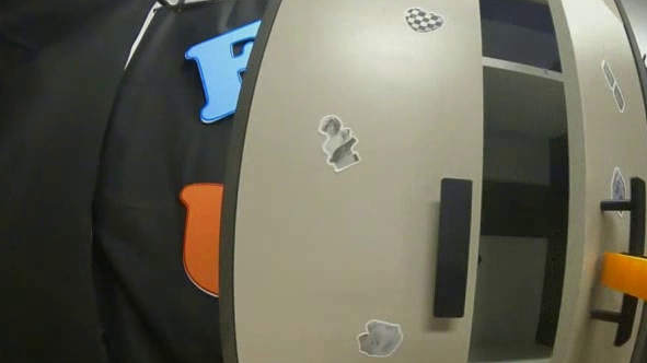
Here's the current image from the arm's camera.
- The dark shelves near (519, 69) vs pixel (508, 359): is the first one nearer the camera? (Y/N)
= Y
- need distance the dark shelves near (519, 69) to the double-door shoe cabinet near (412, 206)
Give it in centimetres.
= 23.8
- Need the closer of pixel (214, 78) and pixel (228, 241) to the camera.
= pixel (228, 241)
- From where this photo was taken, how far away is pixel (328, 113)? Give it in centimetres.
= 35.4
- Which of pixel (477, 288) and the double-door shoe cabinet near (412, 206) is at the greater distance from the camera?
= pixel (477, 288)
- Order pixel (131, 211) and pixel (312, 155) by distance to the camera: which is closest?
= pixel (312, 155)
